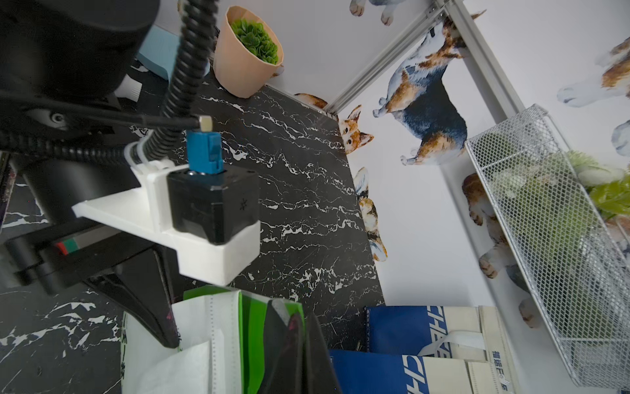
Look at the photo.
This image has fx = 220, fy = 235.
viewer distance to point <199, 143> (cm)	9.2
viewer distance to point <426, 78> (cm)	62.7
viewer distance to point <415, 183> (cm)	62.4
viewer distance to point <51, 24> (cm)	7.4
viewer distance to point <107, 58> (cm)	8.7
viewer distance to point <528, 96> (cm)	46.6
